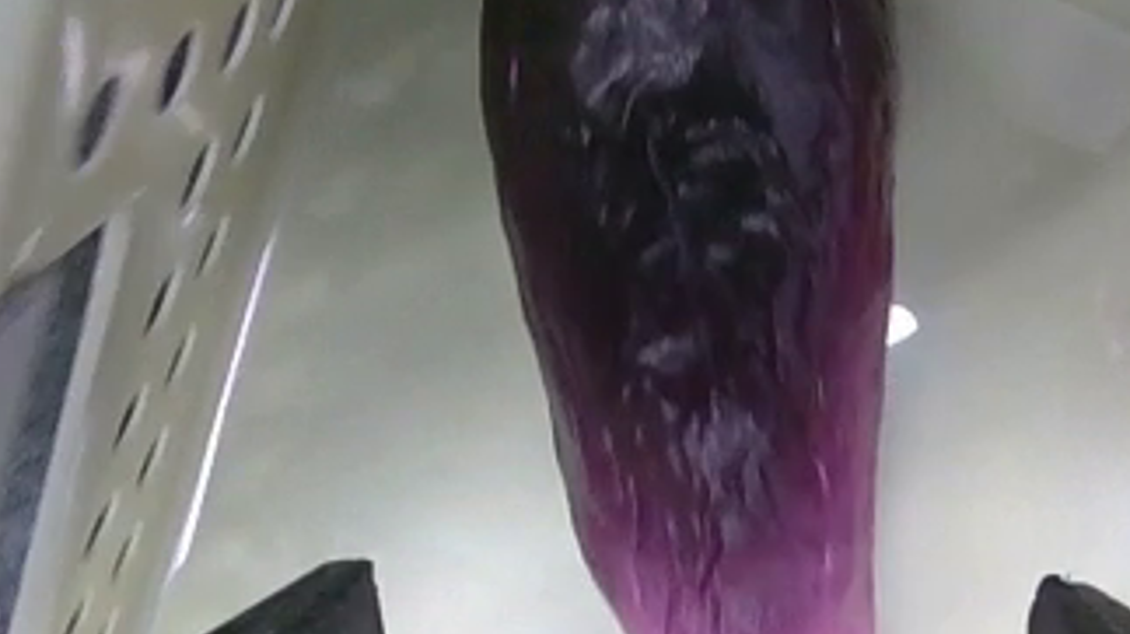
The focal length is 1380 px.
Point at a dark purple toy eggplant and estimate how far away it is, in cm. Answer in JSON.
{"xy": [687, 26], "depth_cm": 12.2}
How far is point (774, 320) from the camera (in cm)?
13.7
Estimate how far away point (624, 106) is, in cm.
12.5
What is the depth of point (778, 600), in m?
0.157
